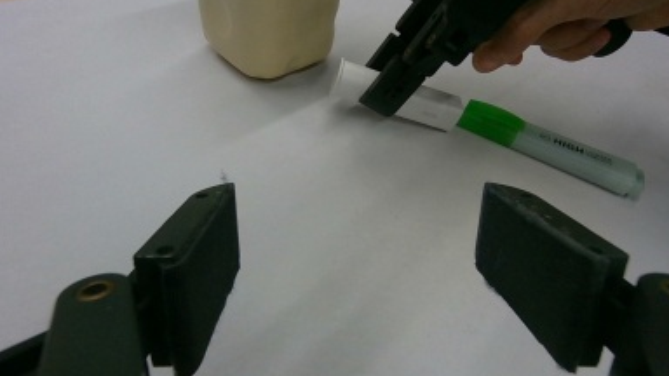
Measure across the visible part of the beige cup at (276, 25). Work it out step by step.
Actual size ≈ 9.6 cm
Endpoints: (202, 25), (333, 25)
Size in the image = 333 - 202 = 131 px
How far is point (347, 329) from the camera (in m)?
0.168
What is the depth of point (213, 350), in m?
0.156
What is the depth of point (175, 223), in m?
0.079
